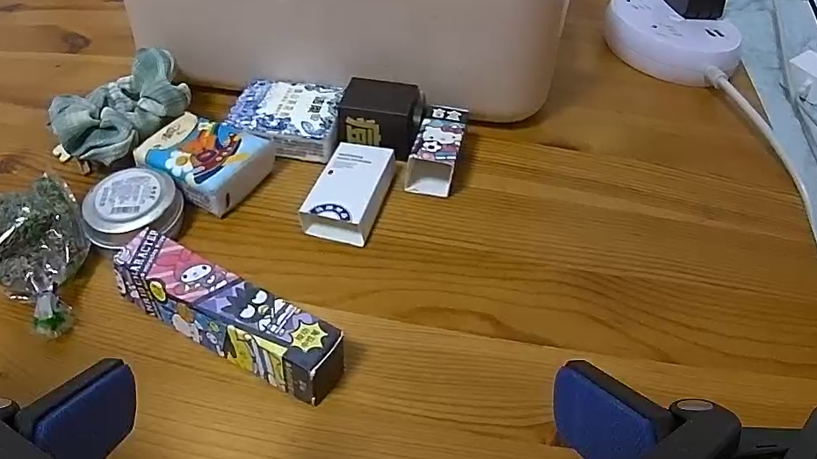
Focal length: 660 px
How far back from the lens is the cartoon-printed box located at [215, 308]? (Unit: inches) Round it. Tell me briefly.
The cartoon-printed box located at [215, 308] sits 10 in from the camera.
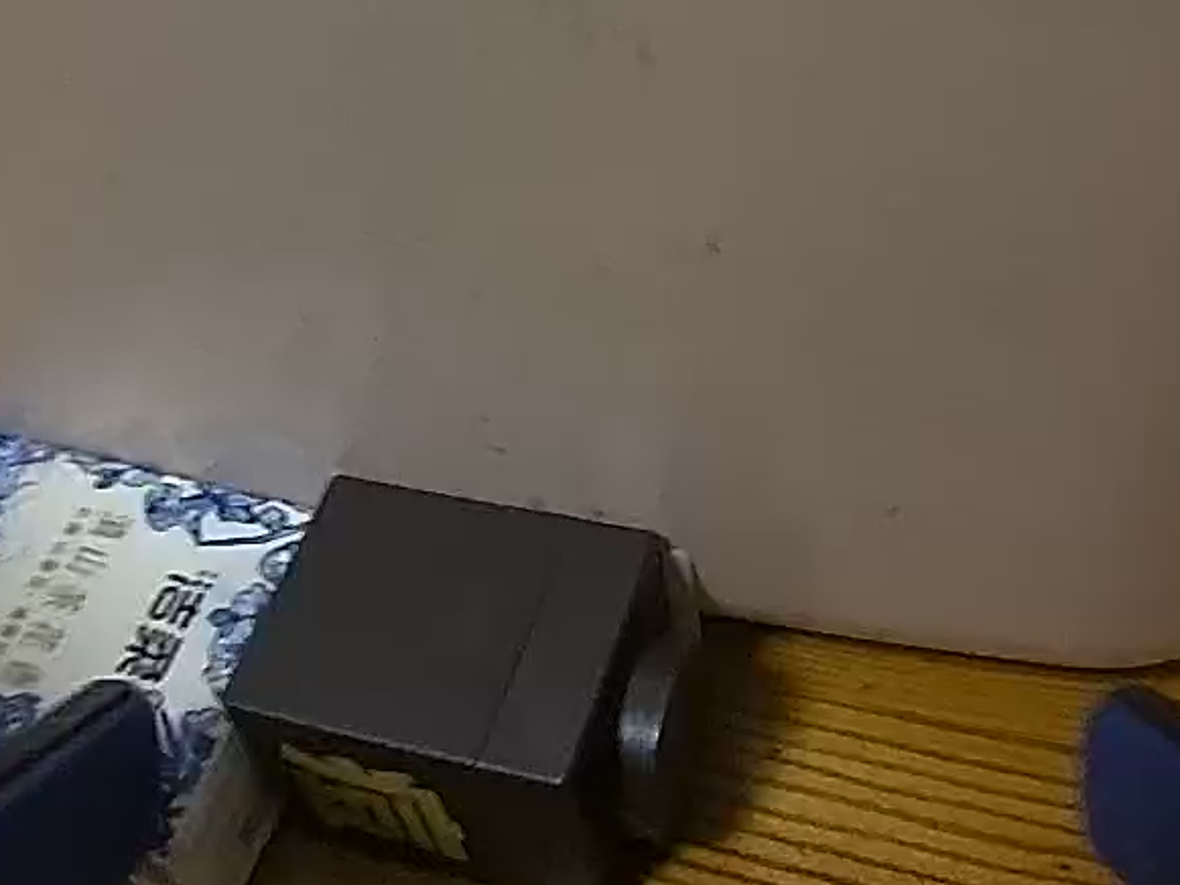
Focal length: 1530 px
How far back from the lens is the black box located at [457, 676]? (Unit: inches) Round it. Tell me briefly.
The black box located at [457, 676] sits 6 in from the camera.
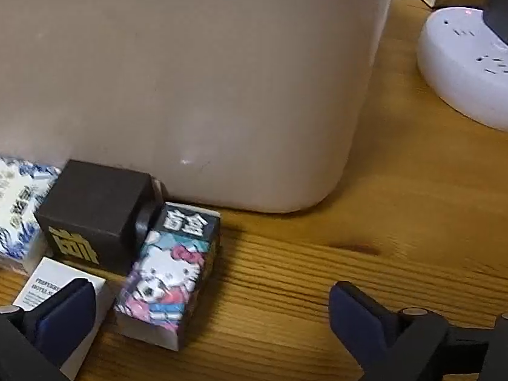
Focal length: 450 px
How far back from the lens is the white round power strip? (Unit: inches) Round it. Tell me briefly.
The white round power strip sits 9 in from the camera.
